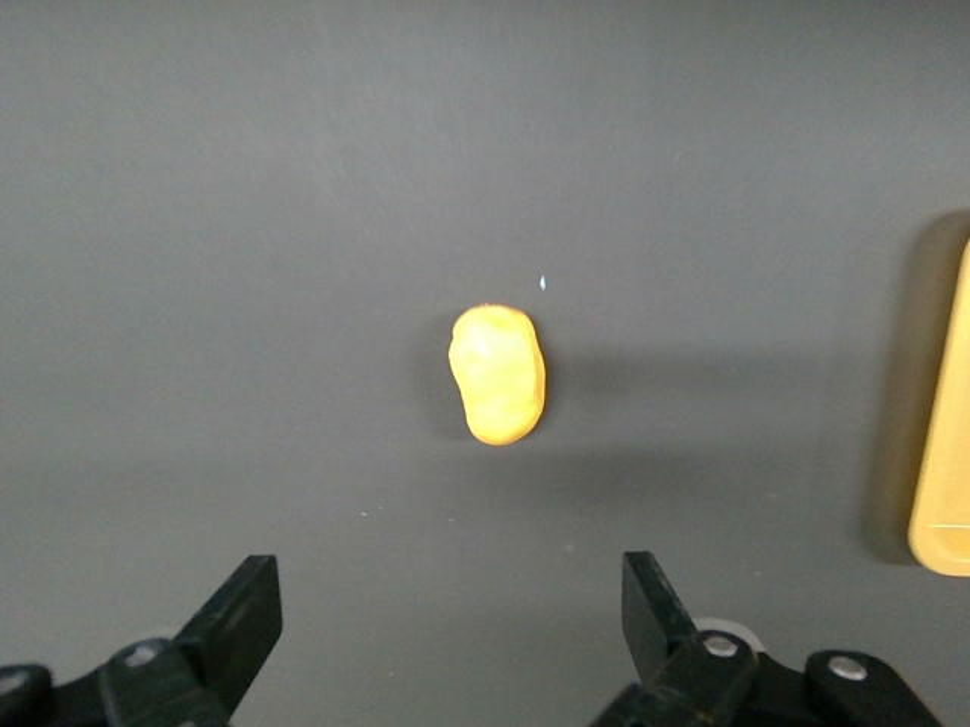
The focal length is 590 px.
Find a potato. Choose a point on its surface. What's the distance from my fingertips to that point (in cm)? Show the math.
Where the fingertips would meet: at (452, 591), depth ~ 16.4 cm
Potato: at (497, 376), depth ~ 37.6 cm
Ahead = object depth - fingertip depth = 37.6 - 16.4 = 21.2 cm
Right of the fingertips ~ 1.6 cm
Down from the fingertips ~ -5.8 cm
Straight-line distance = sqrt(ahead**2 + right**2 + down**2) = sqrt(21.2**2 + 1.6**2 + (-5.8)**2) = 22.0 cm
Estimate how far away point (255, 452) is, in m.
0.441
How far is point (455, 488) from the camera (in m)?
0.444
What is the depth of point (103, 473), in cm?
44.8
